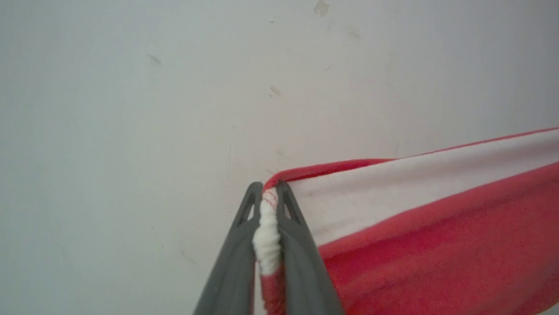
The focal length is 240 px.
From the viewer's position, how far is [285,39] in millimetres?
295

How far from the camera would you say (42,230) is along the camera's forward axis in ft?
0.832

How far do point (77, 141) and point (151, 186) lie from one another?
0.090 meters

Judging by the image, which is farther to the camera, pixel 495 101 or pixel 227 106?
pixel 495 101

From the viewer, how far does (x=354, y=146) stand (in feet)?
1.047

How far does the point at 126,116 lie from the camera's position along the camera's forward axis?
10.39 inches

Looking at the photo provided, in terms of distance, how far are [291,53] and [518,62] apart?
0.337 m

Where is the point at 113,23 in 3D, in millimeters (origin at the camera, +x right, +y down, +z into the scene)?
(-192, -156, 266)

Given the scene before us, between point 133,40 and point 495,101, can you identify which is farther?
point 495,101

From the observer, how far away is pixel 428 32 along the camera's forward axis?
0.316 metres

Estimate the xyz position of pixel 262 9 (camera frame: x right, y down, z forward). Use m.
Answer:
(-0.022, -0.182, 0.290)

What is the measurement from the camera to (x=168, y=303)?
0.296 meters

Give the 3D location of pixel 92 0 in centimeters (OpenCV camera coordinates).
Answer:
(-21.8, -18.2, 26.2)

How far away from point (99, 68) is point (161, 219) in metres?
0.188

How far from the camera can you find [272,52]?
0.964ft

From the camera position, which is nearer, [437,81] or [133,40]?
[133,40]

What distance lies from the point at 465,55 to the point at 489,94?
0.219 feet

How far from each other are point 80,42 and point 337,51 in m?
0.307

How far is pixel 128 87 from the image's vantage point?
0.886 ft

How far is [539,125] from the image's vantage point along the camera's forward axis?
350mm

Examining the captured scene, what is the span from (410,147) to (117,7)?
0.408m
